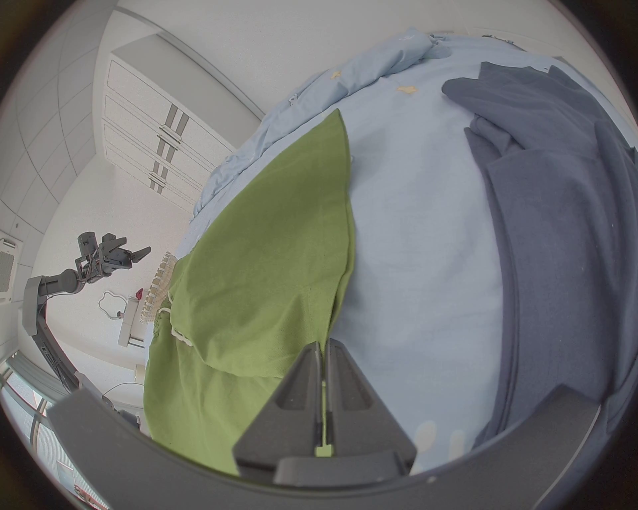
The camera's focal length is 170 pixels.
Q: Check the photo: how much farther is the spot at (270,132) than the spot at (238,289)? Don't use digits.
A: thirteen inches
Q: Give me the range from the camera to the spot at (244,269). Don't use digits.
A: six inches
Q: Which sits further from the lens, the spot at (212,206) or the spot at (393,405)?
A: the spot at (212,206)
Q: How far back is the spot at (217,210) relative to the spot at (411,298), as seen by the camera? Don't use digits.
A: seventeen inches
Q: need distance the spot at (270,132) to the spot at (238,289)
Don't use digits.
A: twenty-one inches
